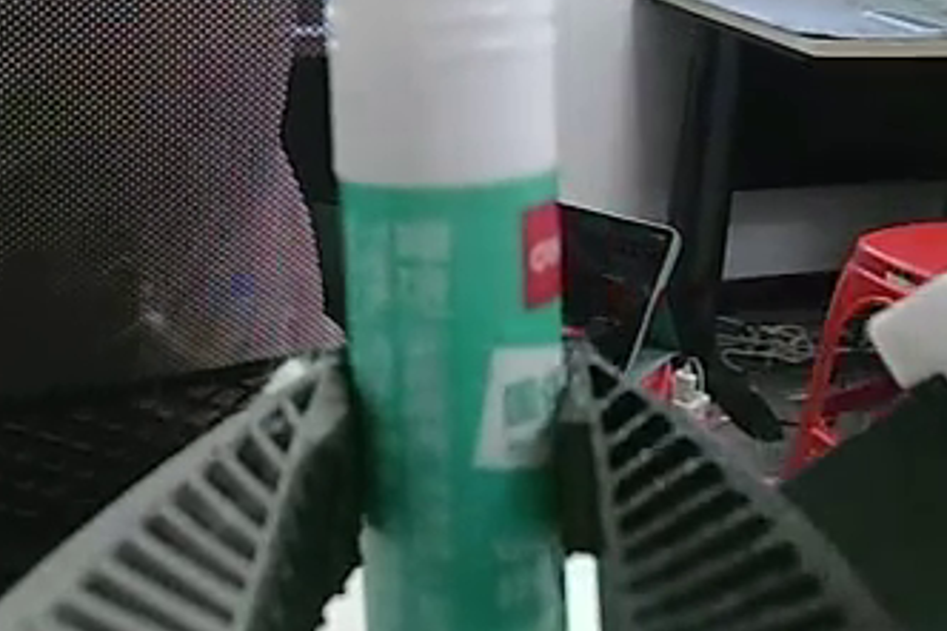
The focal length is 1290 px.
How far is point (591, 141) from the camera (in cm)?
238.5
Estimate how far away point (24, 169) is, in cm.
64.9
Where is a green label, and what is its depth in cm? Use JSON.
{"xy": [449, 266], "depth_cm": 11.2}
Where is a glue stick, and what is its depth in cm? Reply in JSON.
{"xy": [437, 15], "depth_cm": 10.8}
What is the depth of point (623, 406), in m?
0.12
